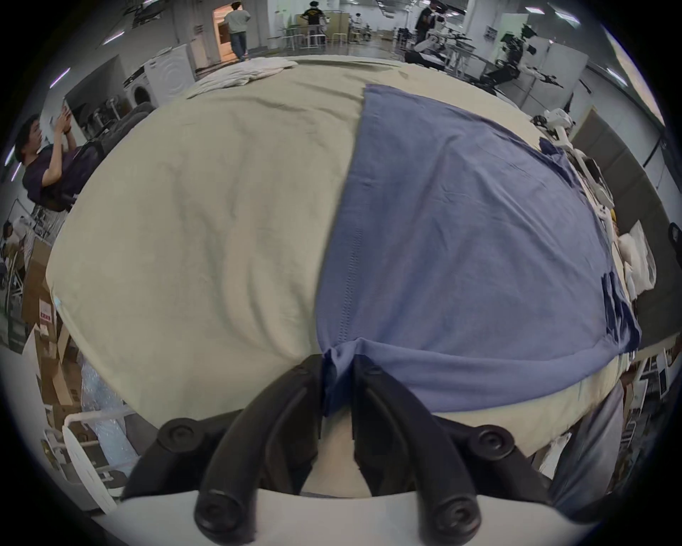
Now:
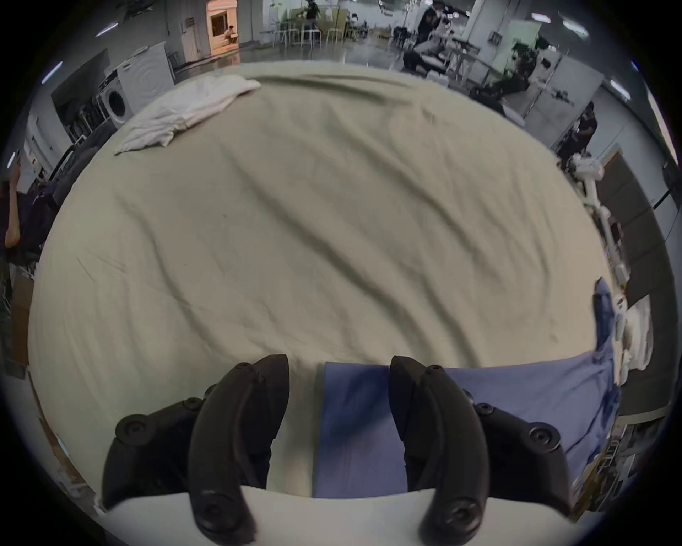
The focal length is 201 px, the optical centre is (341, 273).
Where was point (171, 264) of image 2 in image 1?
[272, 103]
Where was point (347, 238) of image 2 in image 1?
[363, 96]
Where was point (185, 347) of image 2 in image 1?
[282, 116]
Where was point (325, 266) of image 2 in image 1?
[354, 100]
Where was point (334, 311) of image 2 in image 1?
[359, 106]
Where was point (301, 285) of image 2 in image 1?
[344, 102]
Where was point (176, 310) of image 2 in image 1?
[277, 110]
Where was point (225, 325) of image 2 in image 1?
[307, 109]
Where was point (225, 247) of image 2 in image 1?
[305, 97]
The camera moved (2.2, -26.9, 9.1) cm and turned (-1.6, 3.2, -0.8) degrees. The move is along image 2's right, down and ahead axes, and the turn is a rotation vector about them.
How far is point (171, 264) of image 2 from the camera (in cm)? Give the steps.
In image 1: (272, 103)
Lens distortion: too large to triangulate
Estimated depth ≈ 12.5 cm
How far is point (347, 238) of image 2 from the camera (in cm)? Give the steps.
In image 1: (363, 96)
Lens distortion: too large to triangulate
Estimated depth ≈ 14.6 cm
